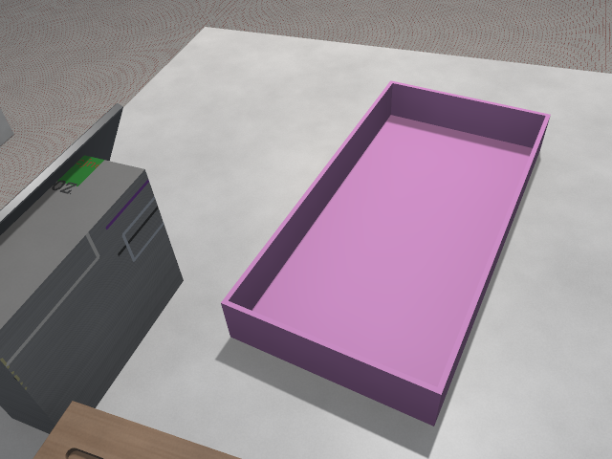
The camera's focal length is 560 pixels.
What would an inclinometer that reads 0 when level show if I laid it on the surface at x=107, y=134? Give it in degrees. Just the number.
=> 59
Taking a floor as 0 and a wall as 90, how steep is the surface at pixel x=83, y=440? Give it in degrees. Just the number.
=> 0
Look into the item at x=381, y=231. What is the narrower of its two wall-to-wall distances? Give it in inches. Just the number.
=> 4.3
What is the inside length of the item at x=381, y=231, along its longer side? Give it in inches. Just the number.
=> 8.7
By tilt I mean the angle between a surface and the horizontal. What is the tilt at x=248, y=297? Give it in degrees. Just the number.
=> 90
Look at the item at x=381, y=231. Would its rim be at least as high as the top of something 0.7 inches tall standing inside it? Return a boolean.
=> True
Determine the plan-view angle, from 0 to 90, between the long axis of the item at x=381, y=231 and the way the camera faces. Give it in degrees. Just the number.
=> 32
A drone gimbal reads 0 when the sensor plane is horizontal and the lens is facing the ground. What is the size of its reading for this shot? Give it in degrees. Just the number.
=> 44
